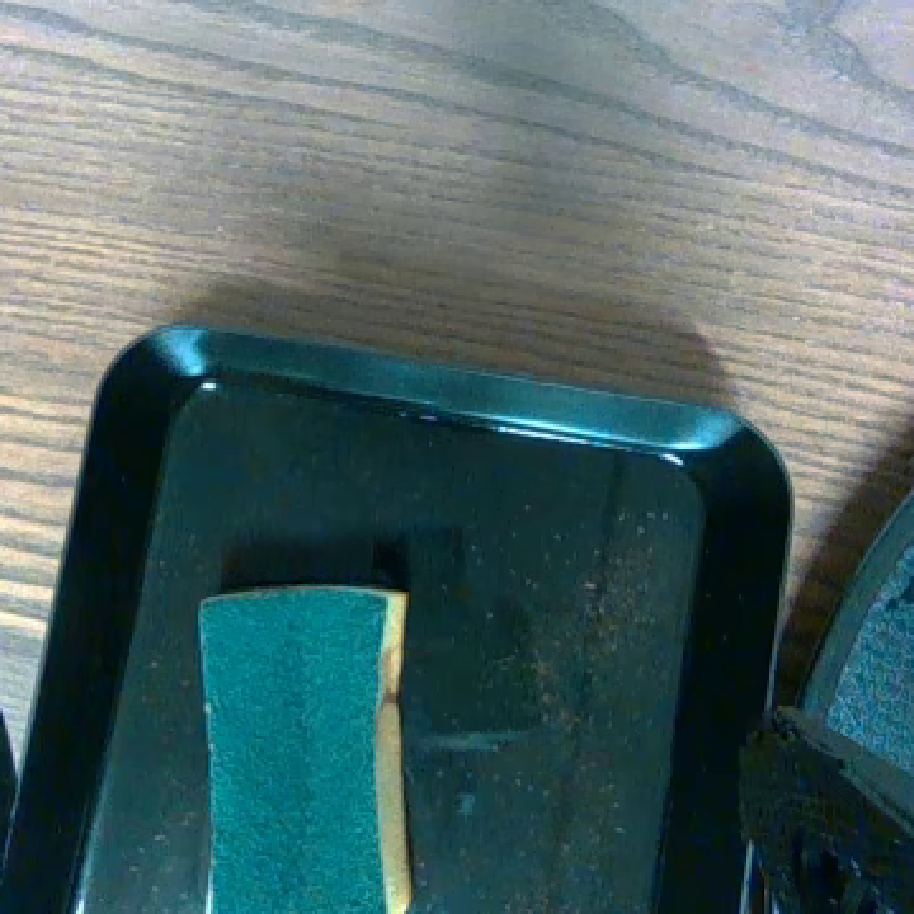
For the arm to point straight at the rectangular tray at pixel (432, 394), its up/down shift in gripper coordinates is 2.0 centimetres down.
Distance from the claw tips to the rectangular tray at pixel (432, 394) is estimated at 16.3 centimetres.
